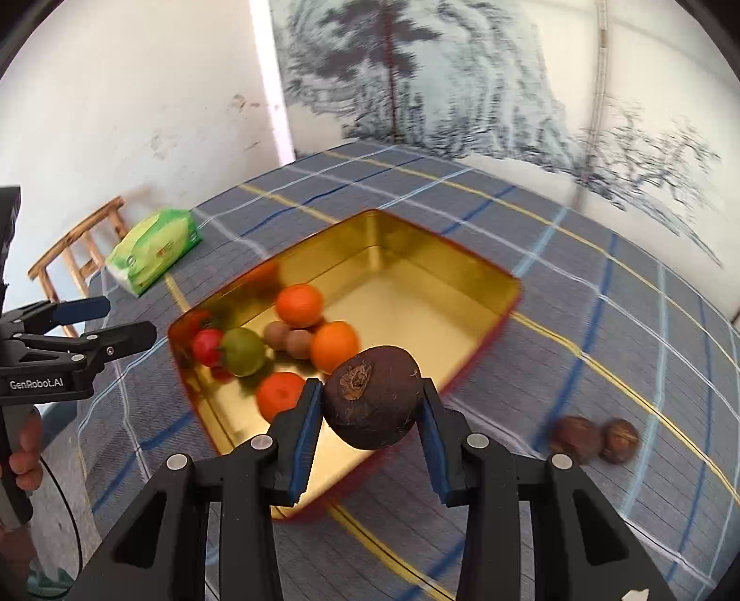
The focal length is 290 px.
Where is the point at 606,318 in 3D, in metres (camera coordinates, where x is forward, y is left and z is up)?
(0.232, -0.250, -0.016)

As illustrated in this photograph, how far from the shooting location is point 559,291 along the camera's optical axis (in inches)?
10.42

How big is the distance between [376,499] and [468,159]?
696 mm

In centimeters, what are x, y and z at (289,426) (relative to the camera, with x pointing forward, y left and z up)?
(8.3, 2.6, -4.0)

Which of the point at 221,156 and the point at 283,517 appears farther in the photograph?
the point at 221,156

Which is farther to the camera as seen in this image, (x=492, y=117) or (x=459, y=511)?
(x=492, y=117)

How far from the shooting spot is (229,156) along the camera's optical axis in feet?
2.970

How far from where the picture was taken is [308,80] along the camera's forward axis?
729 millimetres

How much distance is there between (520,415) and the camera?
177mm

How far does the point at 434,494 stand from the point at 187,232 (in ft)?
1.364

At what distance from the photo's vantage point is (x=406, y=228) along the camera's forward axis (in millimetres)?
275

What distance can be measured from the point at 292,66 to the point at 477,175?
75.8cm

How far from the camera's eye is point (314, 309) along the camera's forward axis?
9.00 inches

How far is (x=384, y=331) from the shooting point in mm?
241

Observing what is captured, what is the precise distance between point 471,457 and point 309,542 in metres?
0.132

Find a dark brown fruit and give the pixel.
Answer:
(373,398)

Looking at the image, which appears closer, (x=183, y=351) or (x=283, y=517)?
(x=283, y=517)

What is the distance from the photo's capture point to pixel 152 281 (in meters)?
0.308
